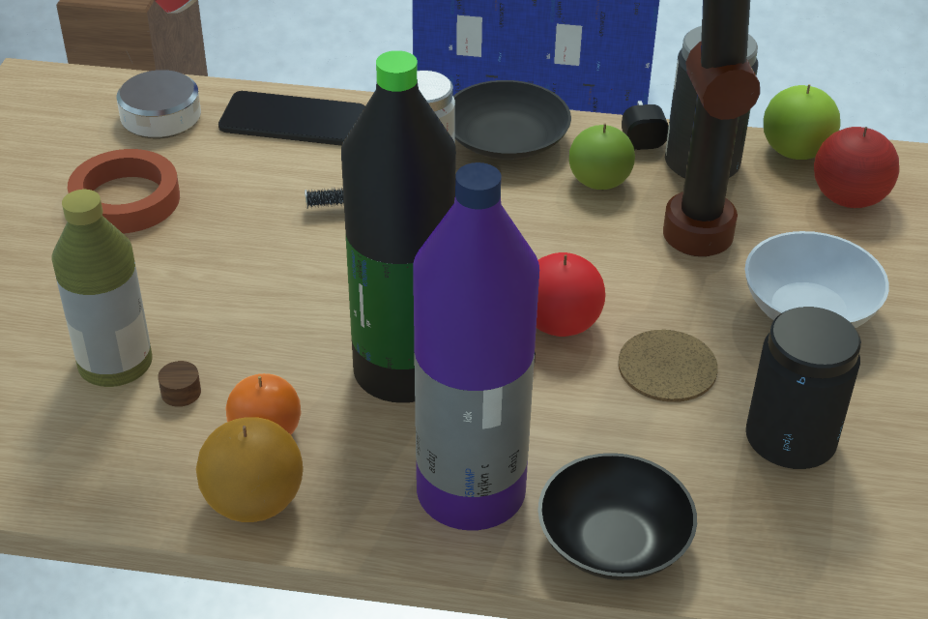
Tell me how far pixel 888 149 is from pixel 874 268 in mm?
149

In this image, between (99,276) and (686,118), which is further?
(686,118)

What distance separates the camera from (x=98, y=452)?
1.172 meters

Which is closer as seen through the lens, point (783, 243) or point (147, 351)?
point (147, 351)

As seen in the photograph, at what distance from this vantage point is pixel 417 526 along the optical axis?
1118 mm

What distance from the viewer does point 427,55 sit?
259.9 cm

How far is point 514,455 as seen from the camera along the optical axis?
1077 mm

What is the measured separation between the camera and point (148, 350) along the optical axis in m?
1.238

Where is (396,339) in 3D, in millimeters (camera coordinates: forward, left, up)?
(1168, 55, -25)

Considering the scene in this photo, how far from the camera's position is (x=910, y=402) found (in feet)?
4.018

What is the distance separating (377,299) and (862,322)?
0.431 metres

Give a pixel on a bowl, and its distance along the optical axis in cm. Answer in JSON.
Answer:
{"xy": [816, 276], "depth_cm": 133.3}

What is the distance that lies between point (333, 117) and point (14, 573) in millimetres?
933

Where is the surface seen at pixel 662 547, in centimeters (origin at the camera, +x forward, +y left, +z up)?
(109.6, -15.2, -18.3)

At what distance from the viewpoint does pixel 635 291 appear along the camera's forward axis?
4.354 feet

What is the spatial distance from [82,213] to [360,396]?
0.277 m

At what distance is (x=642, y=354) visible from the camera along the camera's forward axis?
1.259 m

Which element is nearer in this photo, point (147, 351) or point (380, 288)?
point (380, 288)
